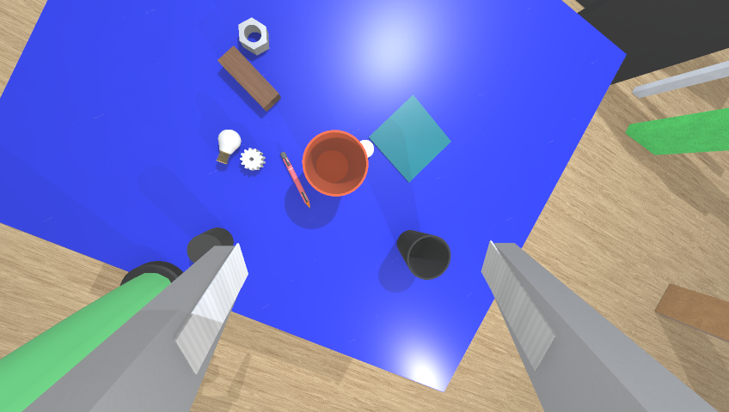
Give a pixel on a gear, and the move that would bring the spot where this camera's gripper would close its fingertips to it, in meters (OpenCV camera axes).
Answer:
(249,158), offset (-0.178, -0.094, 0.310)

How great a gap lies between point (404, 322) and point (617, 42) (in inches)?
60.59

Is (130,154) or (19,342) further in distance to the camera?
(19,342)

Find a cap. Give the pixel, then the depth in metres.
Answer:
(368, 147), 0.447 metres

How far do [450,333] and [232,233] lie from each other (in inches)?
17.72

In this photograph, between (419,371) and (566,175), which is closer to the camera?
(419,371)

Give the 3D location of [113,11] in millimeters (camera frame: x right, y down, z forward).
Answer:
(-357, -277, 378)

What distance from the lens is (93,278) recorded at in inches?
43.85

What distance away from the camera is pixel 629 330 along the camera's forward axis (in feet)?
5.354

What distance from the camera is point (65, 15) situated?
370mm

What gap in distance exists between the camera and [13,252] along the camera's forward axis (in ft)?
3.466

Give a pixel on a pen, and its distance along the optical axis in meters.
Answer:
[295, 178], 0.437 meters

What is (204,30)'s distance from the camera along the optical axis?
0.399 meters

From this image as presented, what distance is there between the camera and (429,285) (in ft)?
1.666

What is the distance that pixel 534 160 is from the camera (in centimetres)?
51.5

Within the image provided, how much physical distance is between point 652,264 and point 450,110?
2.011m

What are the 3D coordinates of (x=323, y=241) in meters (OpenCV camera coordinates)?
(-0.071, 0.062, 0.465)

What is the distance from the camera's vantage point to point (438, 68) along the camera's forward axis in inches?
18.27

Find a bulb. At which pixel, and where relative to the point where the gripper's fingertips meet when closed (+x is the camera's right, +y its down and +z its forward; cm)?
(228,144), offset (-20.3, -11.1, 29.5)

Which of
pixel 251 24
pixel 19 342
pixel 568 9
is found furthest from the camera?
pixel 19 342

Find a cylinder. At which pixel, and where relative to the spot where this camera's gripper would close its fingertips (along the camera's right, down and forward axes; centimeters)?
[208, 242], offset (-22.7, 3.3, 28.5)

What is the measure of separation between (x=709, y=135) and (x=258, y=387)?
240.9cm

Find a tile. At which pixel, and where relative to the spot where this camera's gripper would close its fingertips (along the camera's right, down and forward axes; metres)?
(410, 138), offset (0.081, -0.139, 0.367)
